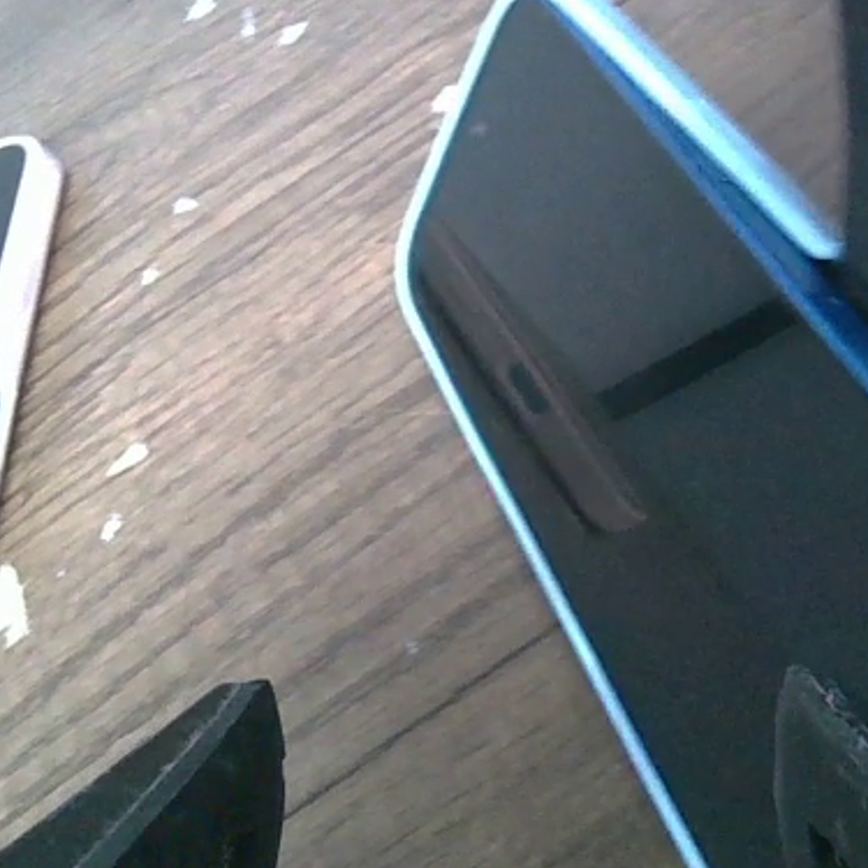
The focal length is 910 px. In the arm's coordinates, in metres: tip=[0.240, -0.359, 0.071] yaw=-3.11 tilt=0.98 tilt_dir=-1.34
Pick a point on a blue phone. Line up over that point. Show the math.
Blue phone: at (737, 494)
Spot straight below the gripper: (635, 796)
Error right in the picture ≈ 0.024 m
Error up in the picture ≈ 0.032 m
Picture right, in the arm's axes = (cos(yaw), sin(yaw)) = (cos(-3.11), sin(-3.11)) = (-1.000, -0.032)
Picture up, in the arm's axes = (-sin(yaw), cos(yaw)) = (0.032, -1.000)
Move = error right × picture right + error up × picture up = 0.024 × (-1.000, -0.032) + 0.032 × (0.032, -1.000) = (-0.023, -0.033) m
New position = tip + move = (0.240, -0.359) + (-0.023, -0.033) = (0.217, -0.392) m
Length of the move = √((-0.023)² + (-0.033)²) = 0.040 m
Already lined up (within 0.02 m)? 0.040 ≥ 0.02, so no
